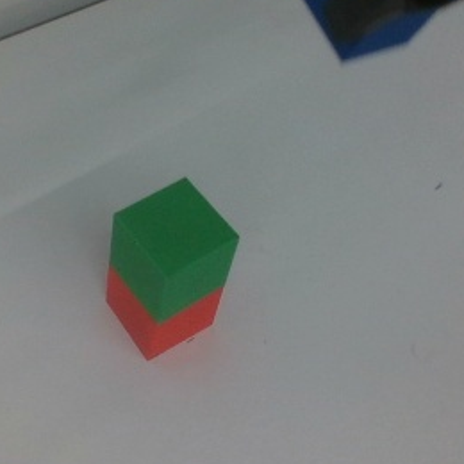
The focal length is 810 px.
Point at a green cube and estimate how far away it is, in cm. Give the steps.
Position in the image: (174, 236)
Edges: (122, 278), (221, 218)
Size in pixels = √((221 - 122)² + (278 - 218)²) = 116 px
Physical size ≈ 6.7 cm
Distance from the camera = focal length · physical size / size in pixels = 810 · 6.7 / 116 = 46.8 cm
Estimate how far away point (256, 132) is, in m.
0.61
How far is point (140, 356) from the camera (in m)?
0.48
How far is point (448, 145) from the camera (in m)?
0.62
